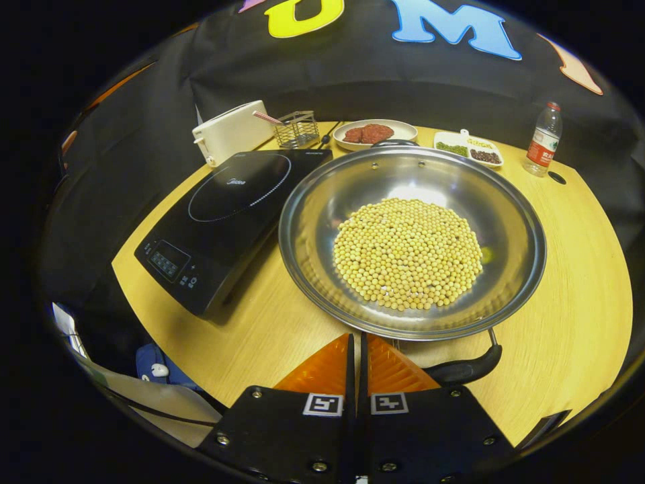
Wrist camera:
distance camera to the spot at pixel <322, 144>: 45.1 cm
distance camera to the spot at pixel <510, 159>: 32.8 cm
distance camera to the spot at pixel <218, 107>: 67.4 cm
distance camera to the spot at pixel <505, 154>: 34.3 cm
